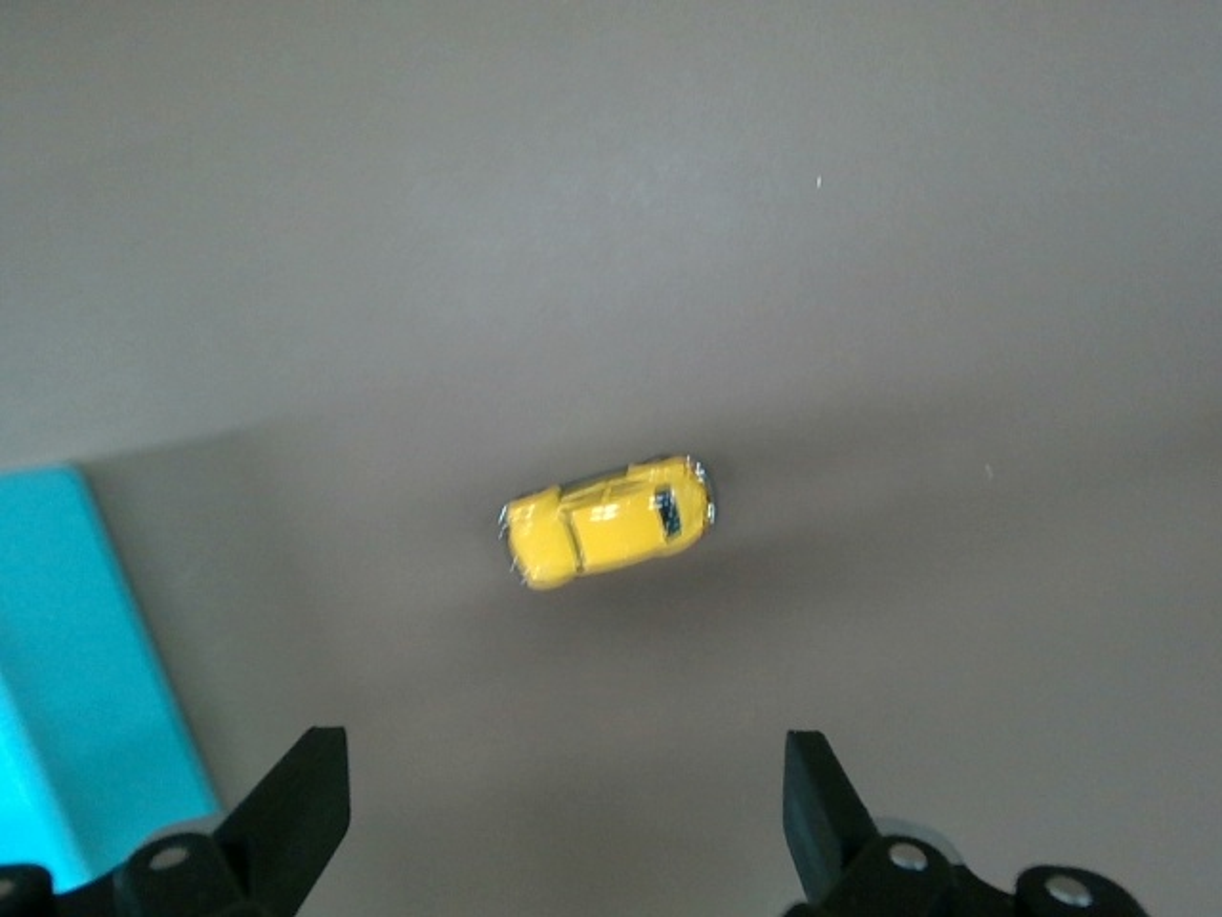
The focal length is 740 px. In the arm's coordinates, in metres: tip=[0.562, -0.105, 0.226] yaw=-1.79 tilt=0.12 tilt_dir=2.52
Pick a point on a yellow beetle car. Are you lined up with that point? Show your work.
Yellow beetle car: at (613, 520)
Spot straight below the gripper: (615, 510)
Error right in the picture ~ -0.001 m
Error up in the picture ~ -0.005 m
Picture right, in the arm's axes = (cos(yaw), sin(yaw)) = (cos(-1.79), sin(-1.79)) = (-0.217, -0.976)
Picture up, in the arm's axes = (-sin(yaw), cos(yaw)) = (0.976, -0.217)
Move = error right * picture right + error up * picture up = -0.001 * (-0.217, -0.976) + (-0.005) * (0.976, -0.217) = (-0.005, 0.002) m
New position = tip + move = (0.562, -0.105) + (-0.005, 0.002) = (0.557, -0.103) m
Distance to move = sqrt((-0.005)**2 + 0.002**2) = 0.005 m
Lined up (within 0.02 m)? 0.005 < 0.02, so yes
